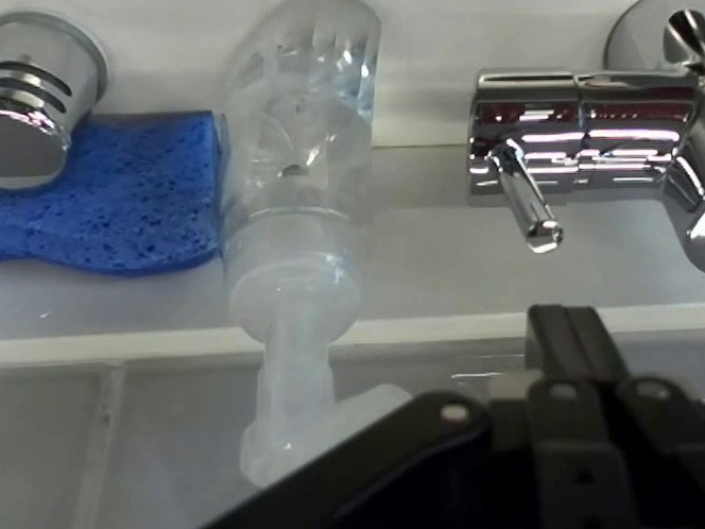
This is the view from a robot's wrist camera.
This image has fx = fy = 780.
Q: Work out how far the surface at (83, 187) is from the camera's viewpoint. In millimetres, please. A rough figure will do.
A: 300 millimetres
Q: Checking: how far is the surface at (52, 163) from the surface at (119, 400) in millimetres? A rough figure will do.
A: 86 millimetres
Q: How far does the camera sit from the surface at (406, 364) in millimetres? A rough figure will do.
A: 283 millimetres
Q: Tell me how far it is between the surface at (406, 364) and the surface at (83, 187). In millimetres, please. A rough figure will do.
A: 137 millimetres
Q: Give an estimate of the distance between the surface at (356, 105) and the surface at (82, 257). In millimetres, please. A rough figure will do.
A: 112 millimetres
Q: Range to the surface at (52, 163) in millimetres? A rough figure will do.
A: 281 millimetres
